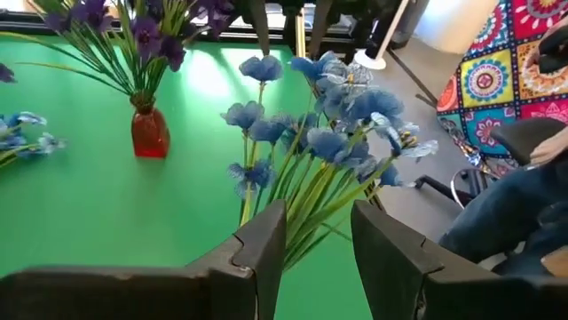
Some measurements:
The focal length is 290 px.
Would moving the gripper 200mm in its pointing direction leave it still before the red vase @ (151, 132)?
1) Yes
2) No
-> 1
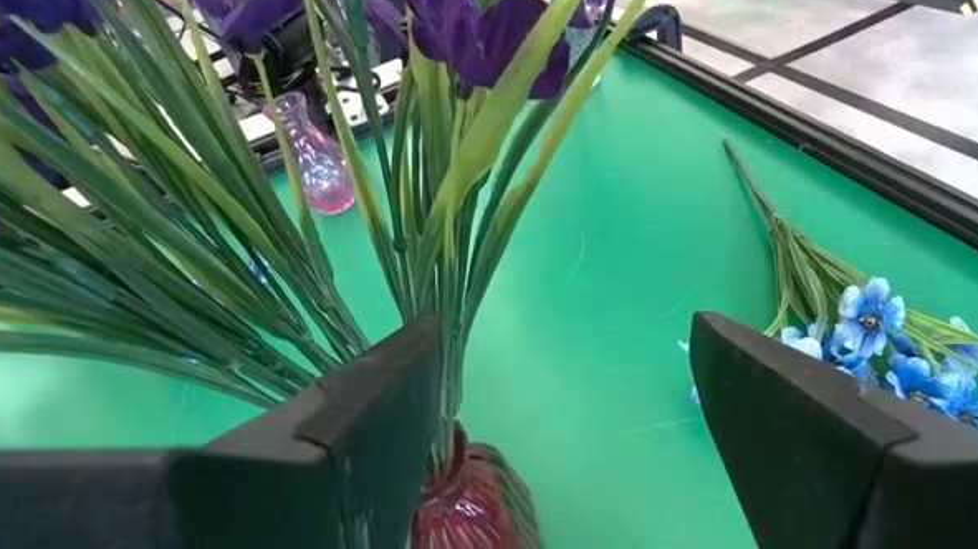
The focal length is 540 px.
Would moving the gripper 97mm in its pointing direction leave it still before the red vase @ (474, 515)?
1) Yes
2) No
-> 2
